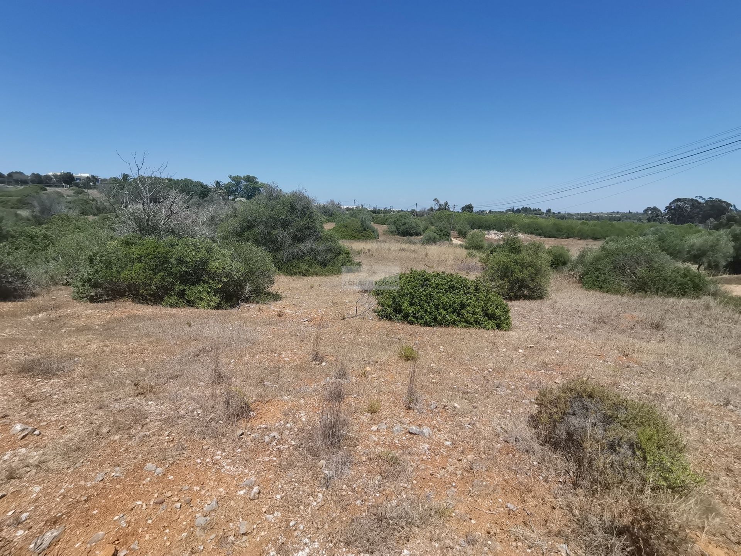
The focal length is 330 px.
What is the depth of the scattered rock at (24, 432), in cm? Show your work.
Endpoints: (9, 433), (39, 431)
True span ~ 25.7 cm
Span in pixels = sqrt((39 - 9)**2 + (433 - 431)**2) = 30 px
Depth = focal length * true span / span in pixels = 330 * 25.7 / 30 = 282.7 cm
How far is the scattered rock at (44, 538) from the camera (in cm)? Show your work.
Endpoints: (32, 551), (62, 525)
True span ~ 23.3 cm
Span in pixels = sqrt((62 - 32)**2 + (551 - 525)**2) = 40 px
Depth = focal length * true span / span in pixels = 330 * 23.3 / 40 = 192.2 cm
